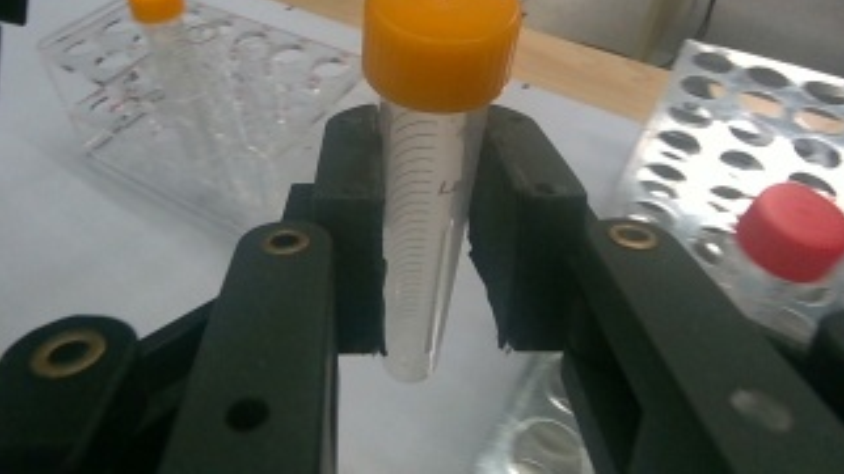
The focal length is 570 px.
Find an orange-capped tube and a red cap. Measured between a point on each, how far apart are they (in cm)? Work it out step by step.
Orange-capped tube: pixel (441, 27), depth ≈ 6.2 cm
Red cap: pixel (795, 237), depth ≈ 11.8 cm
Difference across the image ≈ 8.5 cm
Depth difference = 11.8 − 6.2 = 5.6 cm
Straight-line distance = √(difference across the image² + depth difference²) = √(8.5² + 5.6²) = 10.2 cm
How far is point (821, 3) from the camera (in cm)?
188.1
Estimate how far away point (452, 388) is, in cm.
23.3
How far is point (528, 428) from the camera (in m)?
0.150
